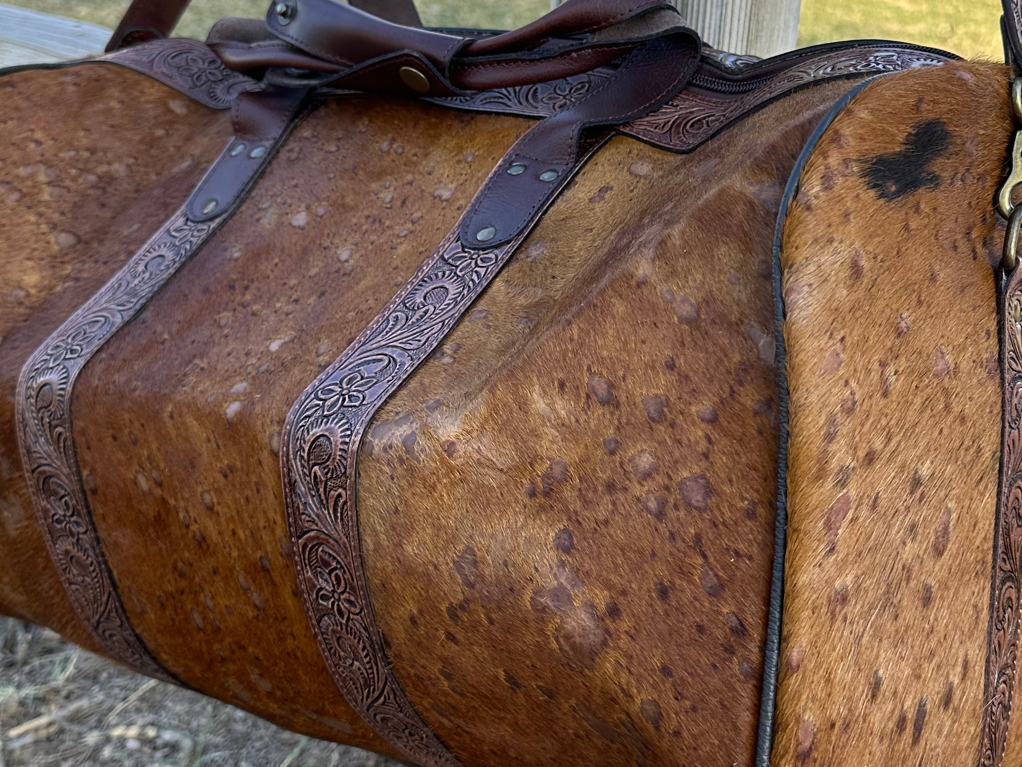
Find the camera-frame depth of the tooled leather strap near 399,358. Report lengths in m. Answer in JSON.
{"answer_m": 0.602}
